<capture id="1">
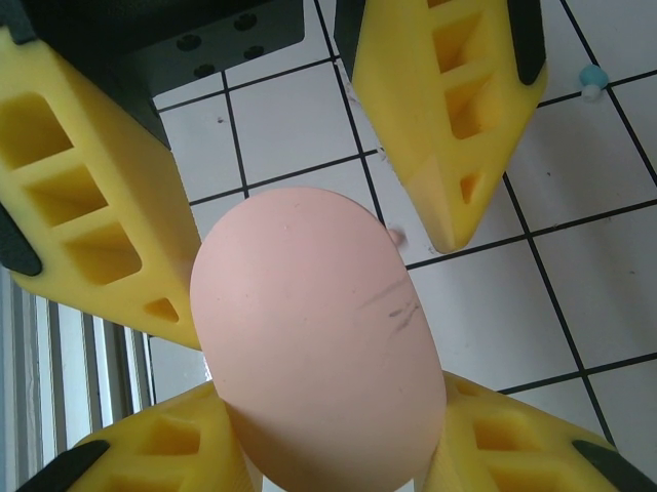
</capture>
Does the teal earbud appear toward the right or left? right
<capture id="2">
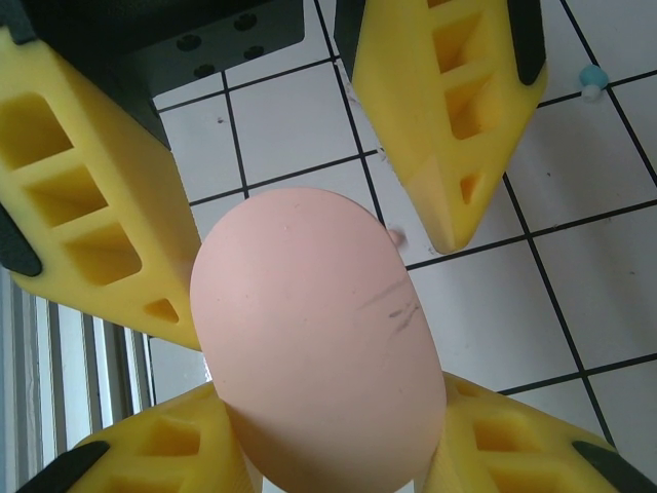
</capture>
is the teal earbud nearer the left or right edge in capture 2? right
